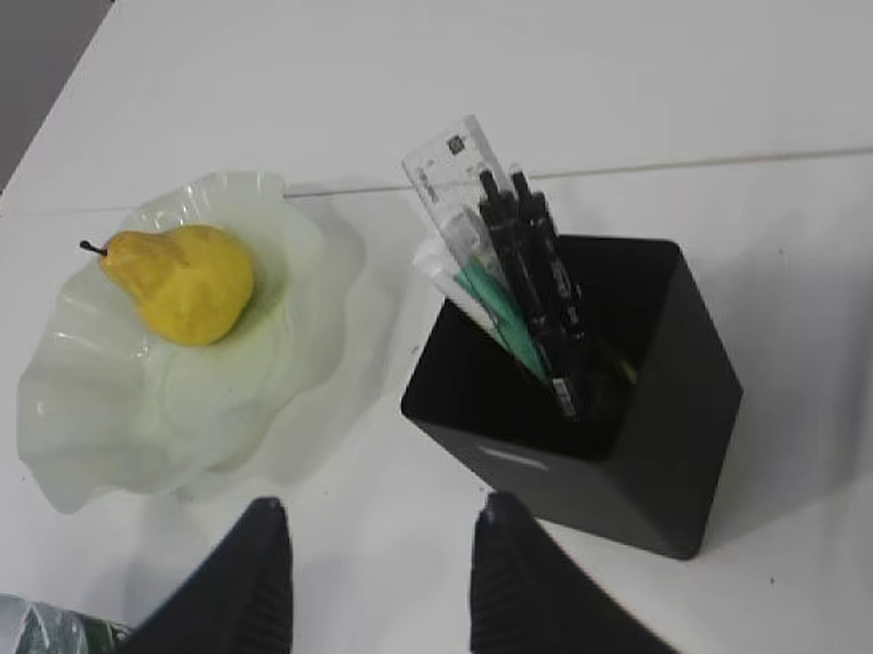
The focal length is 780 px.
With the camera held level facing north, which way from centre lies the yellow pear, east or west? west
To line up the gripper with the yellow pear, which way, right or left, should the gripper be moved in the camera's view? left
